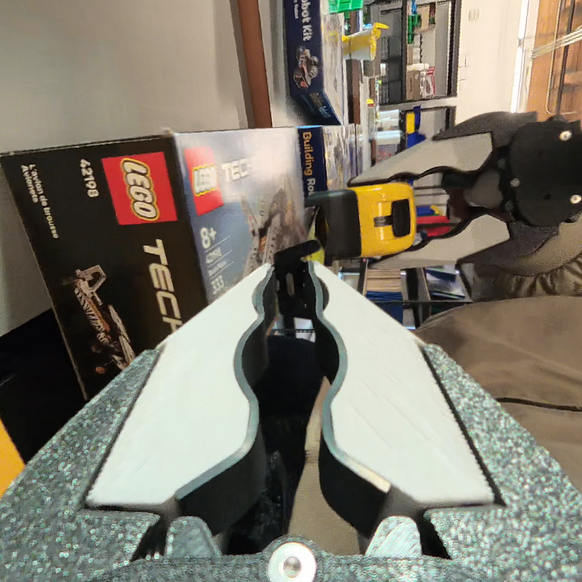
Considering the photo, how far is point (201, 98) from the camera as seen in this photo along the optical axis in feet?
1.34

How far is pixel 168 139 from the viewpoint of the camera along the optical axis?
0.17 m

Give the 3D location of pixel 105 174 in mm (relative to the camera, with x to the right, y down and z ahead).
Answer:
(-79, -50, 178)

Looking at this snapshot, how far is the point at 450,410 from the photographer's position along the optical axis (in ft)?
0.25

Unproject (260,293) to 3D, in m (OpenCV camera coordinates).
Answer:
(-0.008, 0.001, 0.115)

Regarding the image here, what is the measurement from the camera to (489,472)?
0.216 feet

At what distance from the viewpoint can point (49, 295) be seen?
8.21 inches

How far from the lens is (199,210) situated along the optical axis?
0.621 feet

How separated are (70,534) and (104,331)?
0.16 meters

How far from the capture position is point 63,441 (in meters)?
0.07

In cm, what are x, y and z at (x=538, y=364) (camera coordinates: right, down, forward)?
(20.3, 6.0, 32.5)

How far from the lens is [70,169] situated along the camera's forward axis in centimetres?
18.1

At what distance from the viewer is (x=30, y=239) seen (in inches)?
7.85
